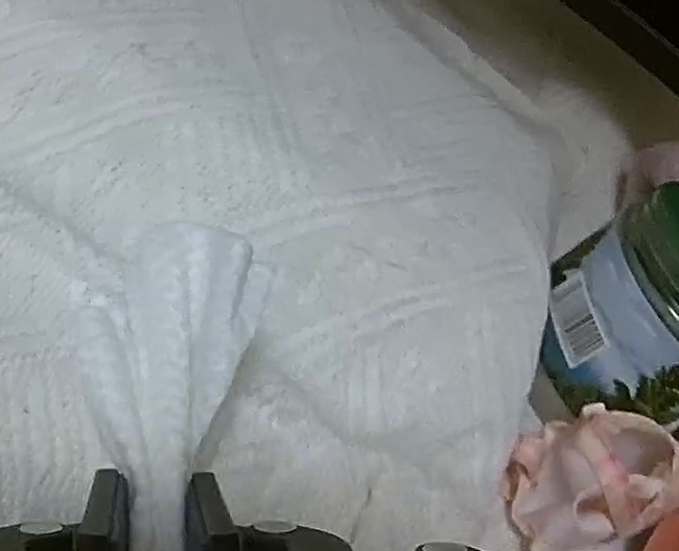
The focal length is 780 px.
Operator: What distance is there between pixel (149,117) and pixel (243,377) in cm?
Robot: 8.2 centimetres
Operator: I want to know how far pixel (243,377) is from the camera. Give it in cm.
Robot: 20.2 centimetres
Operator: How far back from the lens is pixel (555,43) in cm?
Robot: 40.4 centimetres
Operator: Does pixel (437,501) sit beyond the 30 centimetres mark from the camera?
Robot: no
